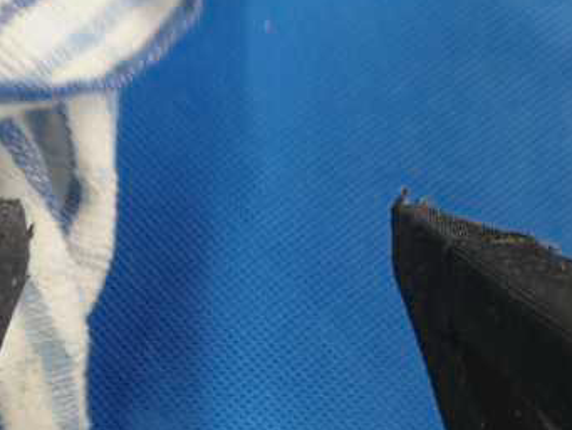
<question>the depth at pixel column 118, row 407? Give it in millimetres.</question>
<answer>Around 199 millimetres.</answer>
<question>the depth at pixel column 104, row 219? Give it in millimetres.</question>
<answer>Around 191 millimetres.</answer>
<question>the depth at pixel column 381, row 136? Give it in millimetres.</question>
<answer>Around 214 millimetres.</answer>
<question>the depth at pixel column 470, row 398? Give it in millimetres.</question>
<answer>Around 138 millimetres.</answer>
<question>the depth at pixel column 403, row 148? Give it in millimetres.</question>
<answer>Around 214 millimetres.</answer>
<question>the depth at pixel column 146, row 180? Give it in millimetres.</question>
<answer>Around 208 millimetres.</answer>
